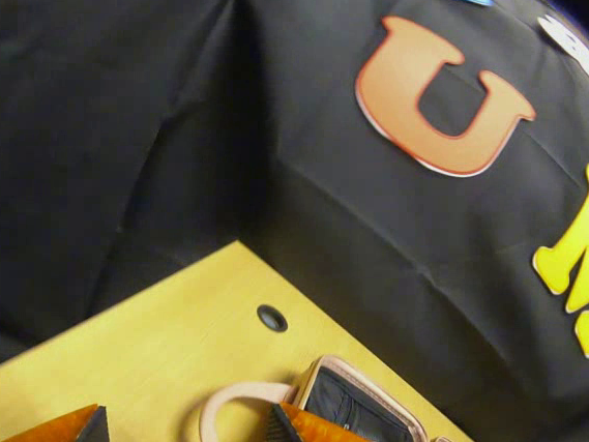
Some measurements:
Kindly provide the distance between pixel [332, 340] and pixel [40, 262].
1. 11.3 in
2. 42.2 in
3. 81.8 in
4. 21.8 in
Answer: 4
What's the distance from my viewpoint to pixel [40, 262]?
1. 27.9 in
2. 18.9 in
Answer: 2
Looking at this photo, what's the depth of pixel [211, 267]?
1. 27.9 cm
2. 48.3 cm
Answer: 2
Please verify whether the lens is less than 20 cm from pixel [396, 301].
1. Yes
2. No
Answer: 2
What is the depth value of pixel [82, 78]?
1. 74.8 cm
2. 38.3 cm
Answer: 2
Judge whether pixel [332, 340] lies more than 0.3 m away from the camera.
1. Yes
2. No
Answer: 1
